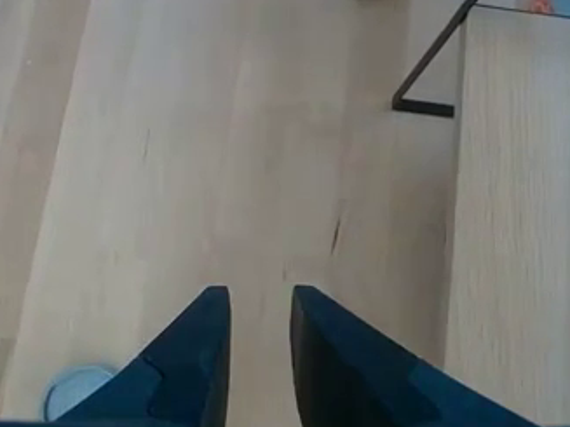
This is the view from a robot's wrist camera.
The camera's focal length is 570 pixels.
Input: What's the range from the camera to the spot at (394, 124)? Roughly is fine. Answer in a sentence.
Output: From where the picture was taken, the spot at (394, 124) is about 49 cm away.
Input: From this vantage point, how far off is the spot at (352, 398)? Roughly is fine. Answer in a sentence.
Output: The spot at (352, 398) appears at a camera distance of 7 cm.
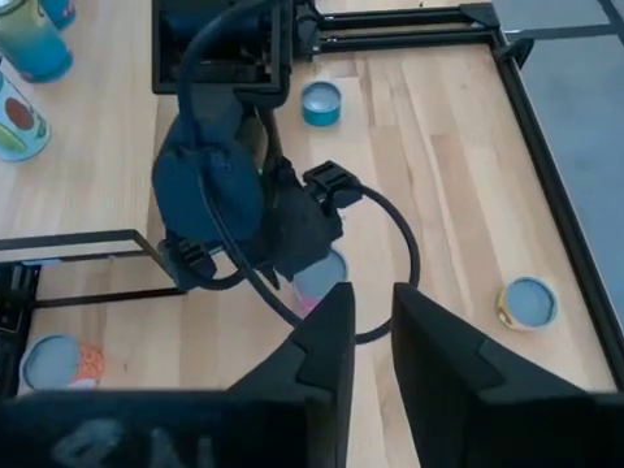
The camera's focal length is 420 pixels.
Input: What's the range from the camera to the spot at (510, 284)? Roughly is fine. Answer in a sentence.
Output: From where the picture was taken, the spot at (510, 284) is about 52 cm away.
Input: From this vantage point, how far off is the spot at (277, 190)? Roughly is fine. Answer in a sentence.
Output: The spot at (277, 190) appears at a camera distance of 32 cm.
